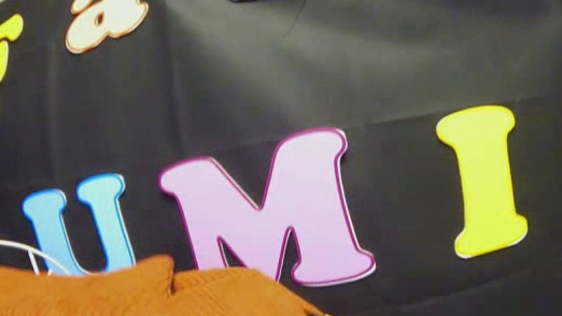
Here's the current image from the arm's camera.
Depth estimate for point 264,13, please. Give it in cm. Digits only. 61.5
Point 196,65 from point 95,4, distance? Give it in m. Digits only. 0.378
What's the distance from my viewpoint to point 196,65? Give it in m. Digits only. 0.627
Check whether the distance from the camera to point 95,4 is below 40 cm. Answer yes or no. No.
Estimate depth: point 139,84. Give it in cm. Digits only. 64.3
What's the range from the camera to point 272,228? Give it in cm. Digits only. 58.0
